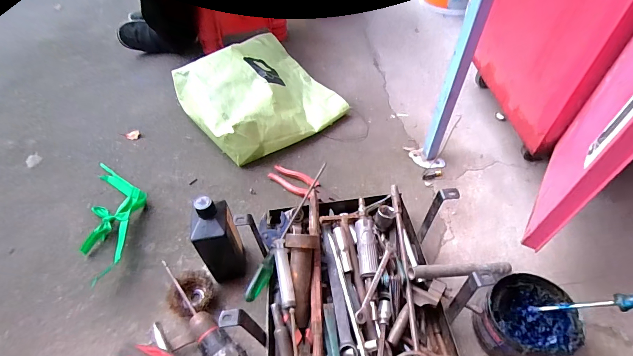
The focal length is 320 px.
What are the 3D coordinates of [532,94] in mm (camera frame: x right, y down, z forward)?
(406, -156, 609)

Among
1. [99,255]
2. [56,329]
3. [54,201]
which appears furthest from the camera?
[54,201]

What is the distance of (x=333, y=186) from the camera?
71.7 cm

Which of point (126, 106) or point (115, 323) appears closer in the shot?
point (115, 323)

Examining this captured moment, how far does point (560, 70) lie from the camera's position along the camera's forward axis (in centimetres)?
53.8

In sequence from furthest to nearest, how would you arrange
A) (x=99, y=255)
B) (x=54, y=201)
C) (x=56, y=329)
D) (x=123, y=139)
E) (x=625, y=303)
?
1. (x=123, y=139)
2. (x=54, y=201)
3. (x=99, y=255)
4. (x=56, y=329)
5. (x=625, y=303)

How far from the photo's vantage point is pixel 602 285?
55.8cm

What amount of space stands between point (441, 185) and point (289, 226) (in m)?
0.354

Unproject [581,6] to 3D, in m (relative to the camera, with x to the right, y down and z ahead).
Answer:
(0.390, -0.252, 0.477)

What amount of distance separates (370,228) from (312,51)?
0.671m

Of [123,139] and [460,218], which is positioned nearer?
[460,218]

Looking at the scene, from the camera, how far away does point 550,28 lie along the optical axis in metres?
0.546

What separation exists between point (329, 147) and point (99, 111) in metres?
0.593

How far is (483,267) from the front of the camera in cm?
55.5

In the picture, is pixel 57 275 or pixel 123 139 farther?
pixel 123 139

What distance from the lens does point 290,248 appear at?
0.530m

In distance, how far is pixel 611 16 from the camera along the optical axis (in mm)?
433

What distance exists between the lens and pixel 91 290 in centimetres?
55.9

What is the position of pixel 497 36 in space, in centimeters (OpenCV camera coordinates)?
(38.2, -29.9, 68.3)

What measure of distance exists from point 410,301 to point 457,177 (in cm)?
33.4

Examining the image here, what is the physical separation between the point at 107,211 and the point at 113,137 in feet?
0.698

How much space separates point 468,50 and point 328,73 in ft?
1.579

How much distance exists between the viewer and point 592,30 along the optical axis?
46.5 cm
